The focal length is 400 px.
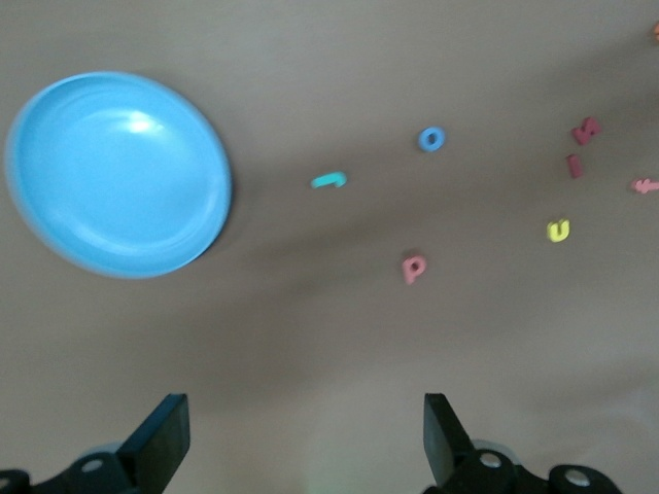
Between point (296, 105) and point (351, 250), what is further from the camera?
point (351, 250)

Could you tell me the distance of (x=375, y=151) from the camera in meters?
0.428

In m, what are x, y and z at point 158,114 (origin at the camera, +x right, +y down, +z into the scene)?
(-0.167, -0.131, 0.378)

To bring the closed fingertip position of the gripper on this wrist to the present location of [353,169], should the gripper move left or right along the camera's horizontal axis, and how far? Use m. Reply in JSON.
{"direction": "right", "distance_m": 0.033}

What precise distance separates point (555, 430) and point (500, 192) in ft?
1.322

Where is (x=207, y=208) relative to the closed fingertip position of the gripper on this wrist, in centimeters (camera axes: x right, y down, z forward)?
(-11.9, -10.7, 24.9)

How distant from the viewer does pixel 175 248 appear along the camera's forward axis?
42.3 centimetres

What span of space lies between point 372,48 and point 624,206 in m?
0.365

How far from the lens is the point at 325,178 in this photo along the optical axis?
1.402 ft

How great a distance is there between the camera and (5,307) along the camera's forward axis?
1.434 ft

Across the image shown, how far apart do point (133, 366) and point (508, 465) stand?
1.587 feet

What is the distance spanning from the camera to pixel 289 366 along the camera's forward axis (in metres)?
0.508

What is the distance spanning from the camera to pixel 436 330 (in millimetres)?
517

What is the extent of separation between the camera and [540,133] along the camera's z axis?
44.3 cm

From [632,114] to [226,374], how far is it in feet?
1.864

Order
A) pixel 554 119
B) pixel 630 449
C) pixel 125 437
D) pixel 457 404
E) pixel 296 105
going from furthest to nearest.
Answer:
pixel 630 449 → pixel 457 404 → pixel 125 437 → pixel 554 119 → pixel 296 105

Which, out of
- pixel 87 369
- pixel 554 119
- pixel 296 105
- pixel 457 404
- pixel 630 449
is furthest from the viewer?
pixel 630 449

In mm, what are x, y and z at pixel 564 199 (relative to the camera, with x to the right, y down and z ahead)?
(278, -63, 475)

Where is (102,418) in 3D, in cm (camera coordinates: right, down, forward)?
(-29.2, 21.2, 50.1)

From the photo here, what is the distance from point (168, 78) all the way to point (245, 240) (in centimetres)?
17.7

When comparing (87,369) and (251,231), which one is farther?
(87,369)

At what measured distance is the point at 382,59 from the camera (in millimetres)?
397

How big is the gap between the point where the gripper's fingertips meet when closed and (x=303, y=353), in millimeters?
347

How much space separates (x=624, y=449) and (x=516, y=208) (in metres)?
0.484

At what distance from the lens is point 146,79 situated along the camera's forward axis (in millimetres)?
378

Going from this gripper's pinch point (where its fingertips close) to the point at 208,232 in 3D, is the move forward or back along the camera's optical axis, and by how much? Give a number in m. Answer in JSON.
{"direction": "forward", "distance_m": 0.253}

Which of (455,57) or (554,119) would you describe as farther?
(554,119)
